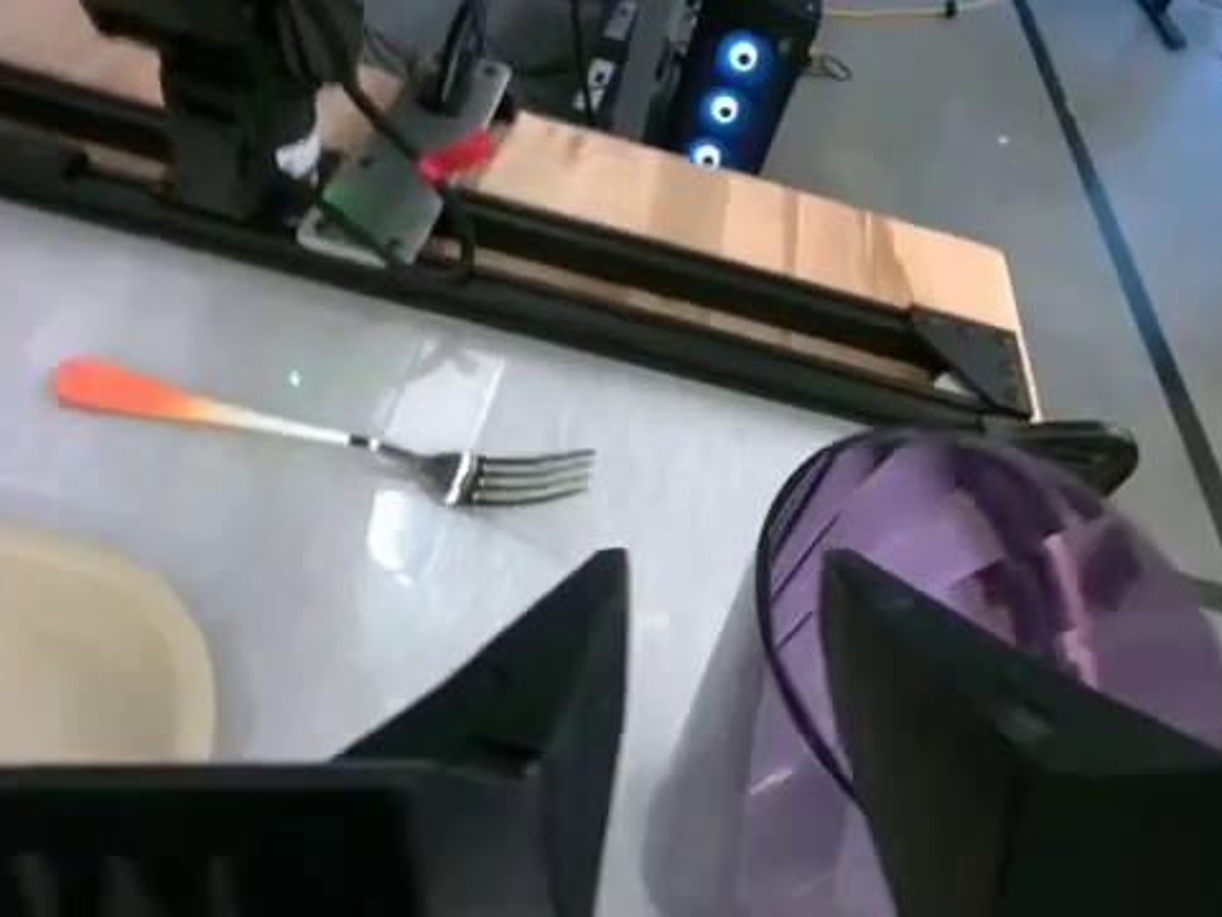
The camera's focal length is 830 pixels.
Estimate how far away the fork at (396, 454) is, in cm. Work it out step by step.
Actual size ≈ 21.2 cm
Edge pixels: (54, 391), (585, 489)
Apparent size = sqrt((585 - 54)^2 + (489 - 391)^2) = 540 px
Distance from the camera = focal length * actual size / apparent size = 830 * 21.2 / 540 = 32.6 cm
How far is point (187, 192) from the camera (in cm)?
36.7
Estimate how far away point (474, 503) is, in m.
0.33
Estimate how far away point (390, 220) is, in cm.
38.8
